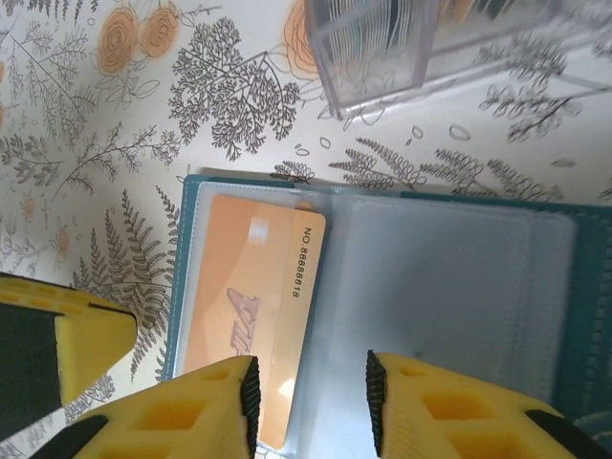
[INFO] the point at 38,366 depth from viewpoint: 5.5 in
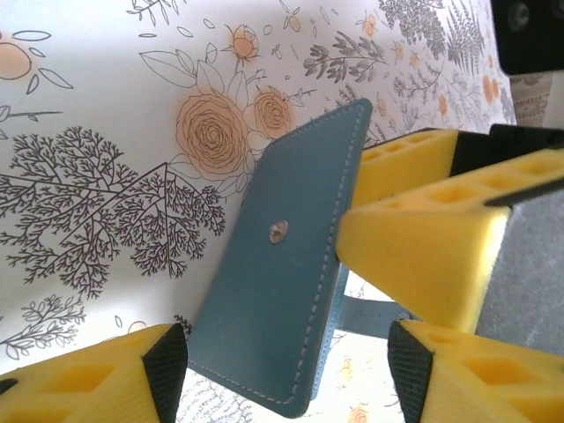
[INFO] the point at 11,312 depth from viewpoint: 4.2 in
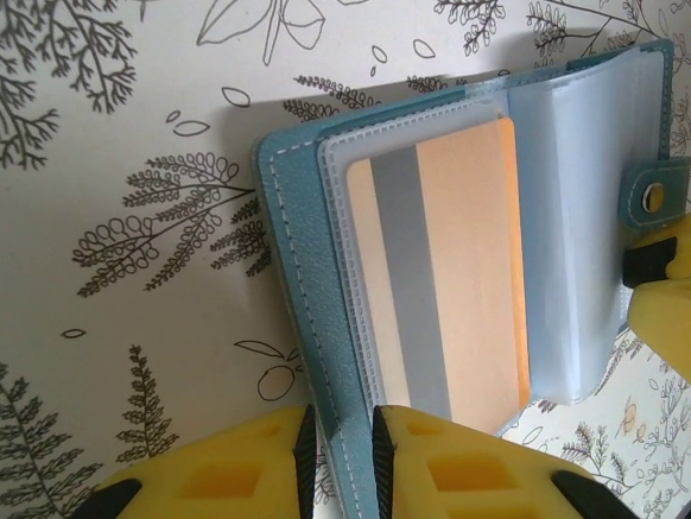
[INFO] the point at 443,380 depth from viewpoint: 4.4 in
